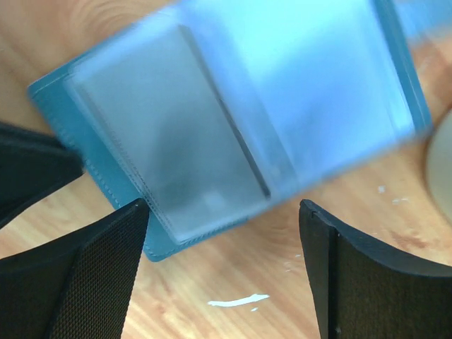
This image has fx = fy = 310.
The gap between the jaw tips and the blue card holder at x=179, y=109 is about 5.1 cm.
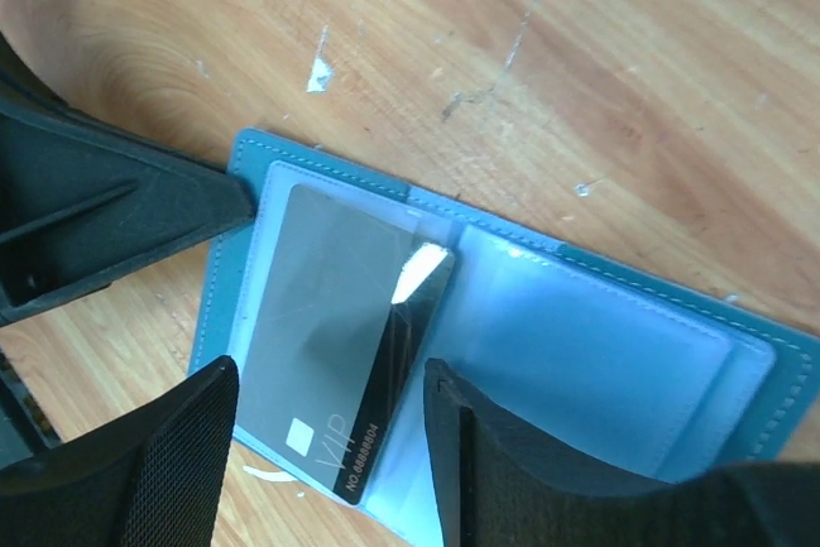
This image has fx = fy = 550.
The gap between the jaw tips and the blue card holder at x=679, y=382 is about 8.4 cm.
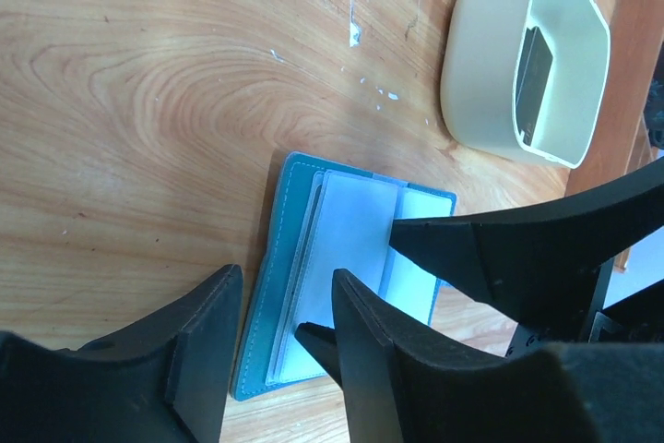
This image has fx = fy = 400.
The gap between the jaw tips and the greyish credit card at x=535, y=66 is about 28.4 cm.
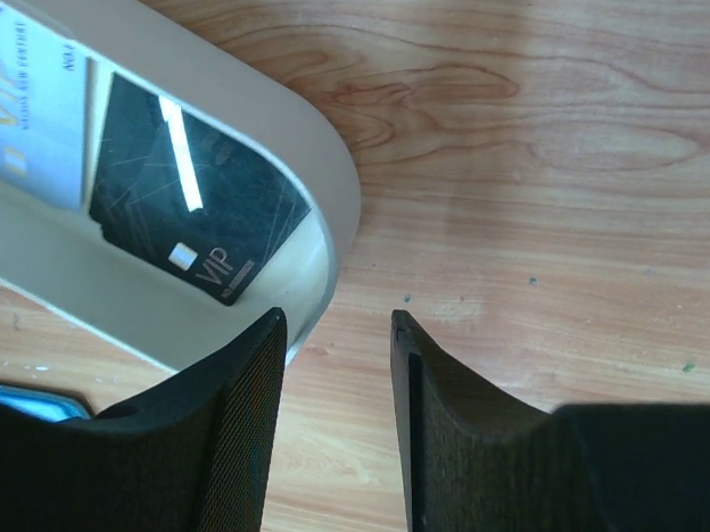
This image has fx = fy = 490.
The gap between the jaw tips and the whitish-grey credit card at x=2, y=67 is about 13.9 cm.
